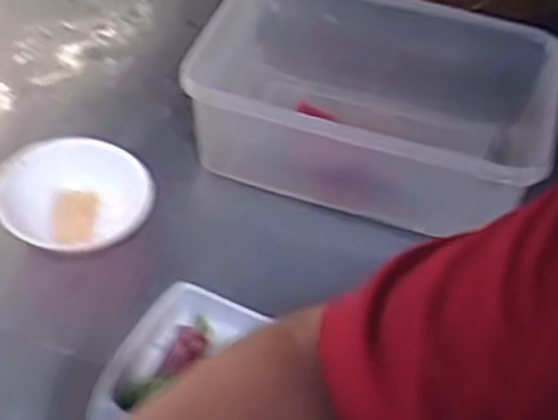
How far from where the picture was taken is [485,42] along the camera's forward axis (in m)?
0.812

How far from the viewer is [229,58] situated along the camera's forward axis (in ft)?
2.767

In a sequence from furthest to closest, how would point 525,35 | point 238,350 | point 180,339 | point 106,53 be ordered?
point 106,53 > point 525,35 > point 180,339 > point 238,350

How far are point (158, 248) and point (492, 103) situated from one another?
358 mm

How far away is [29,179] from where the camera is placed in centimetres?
71.9

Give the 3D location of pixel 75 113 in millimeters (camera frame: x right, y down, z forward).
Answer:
(-193, -91, 815)

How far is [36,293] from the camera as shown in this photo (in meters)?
0.662

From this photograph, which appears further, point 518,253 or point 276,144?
point 276,144

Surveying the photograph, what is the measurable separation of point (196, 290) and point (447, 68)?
0.360 meters

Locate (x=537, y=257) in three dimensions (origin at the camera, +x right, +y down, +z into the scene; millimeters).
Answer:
(87, 16, 289)

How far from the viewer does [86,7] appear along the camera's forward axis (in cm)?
96.2

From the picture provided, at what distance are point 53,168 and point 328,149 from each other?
232 mm

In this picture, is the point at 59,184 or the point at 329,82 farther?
the point at 329,82

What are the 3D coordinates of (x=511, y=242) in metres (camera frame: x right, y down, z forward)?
(0.080, 0.011, 0.298)

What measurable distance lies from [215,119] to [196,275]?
13.0 cm

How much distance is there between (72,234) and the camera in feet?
2.378

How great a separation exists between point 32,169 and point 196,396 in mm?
441

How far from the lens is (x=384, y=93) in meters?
0.843

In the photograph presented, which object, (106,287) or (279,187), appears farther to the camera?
(279,187)

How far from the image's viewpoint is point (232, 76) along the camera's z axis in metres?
0.841

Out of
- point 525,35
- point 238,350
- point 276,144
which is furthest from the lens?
point 525,35

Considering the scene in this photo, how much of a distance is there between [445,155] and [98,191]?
29.0 centimetres

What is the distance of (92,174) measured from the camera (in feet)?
2.394
